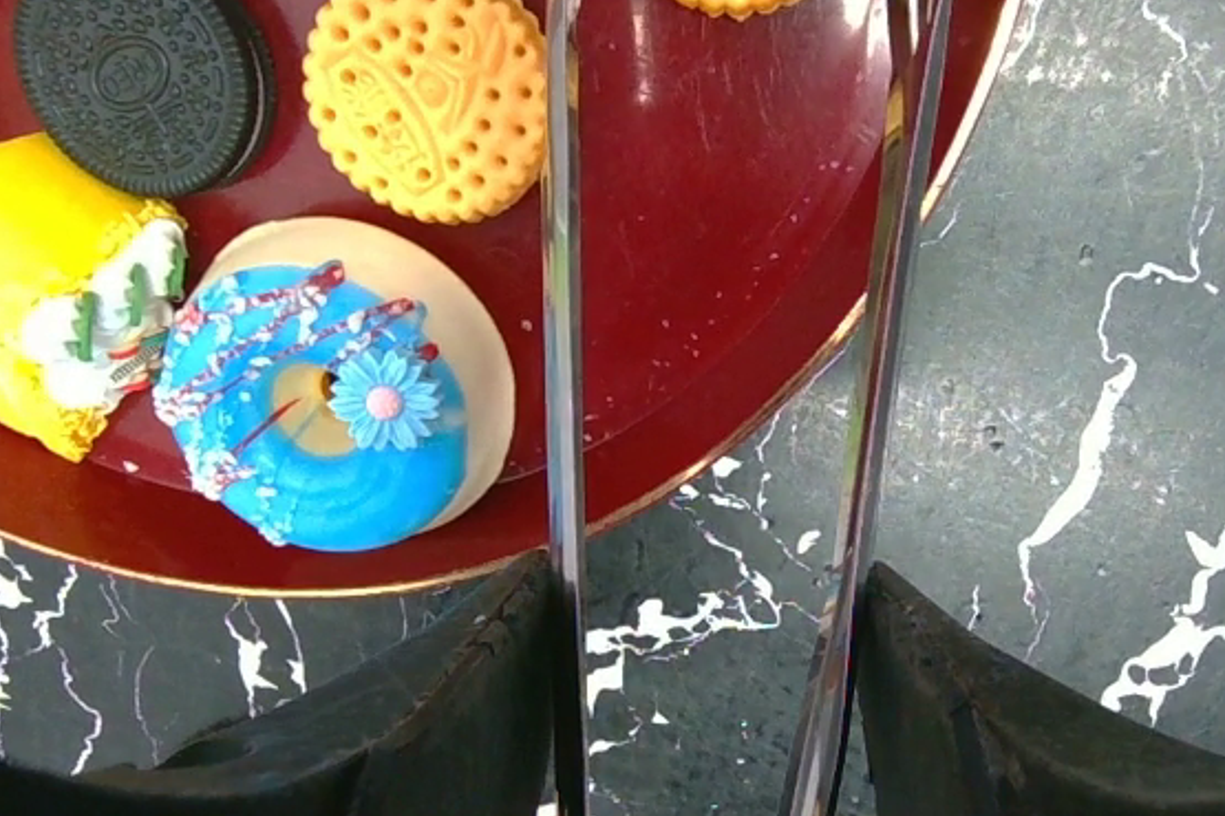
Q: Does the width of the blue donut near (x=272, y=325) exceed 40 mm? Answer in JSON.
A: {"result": true}
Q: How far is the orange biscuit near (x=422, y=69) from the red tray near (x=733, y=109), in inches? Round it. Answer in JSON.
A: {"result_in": 2}
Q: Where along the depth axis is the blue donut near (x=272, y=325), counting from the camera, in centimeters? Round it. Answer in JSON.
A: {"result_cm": 17}
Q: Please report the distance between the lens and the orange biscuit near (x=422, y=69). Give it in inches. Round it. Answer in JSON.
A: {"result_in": 7}
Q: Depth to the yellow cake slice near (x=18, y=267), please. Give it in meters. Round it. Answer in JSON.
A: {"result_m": 0.17}
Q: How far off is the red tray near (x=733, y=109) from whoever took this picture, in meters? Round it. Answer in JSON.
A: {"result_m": 0.19}
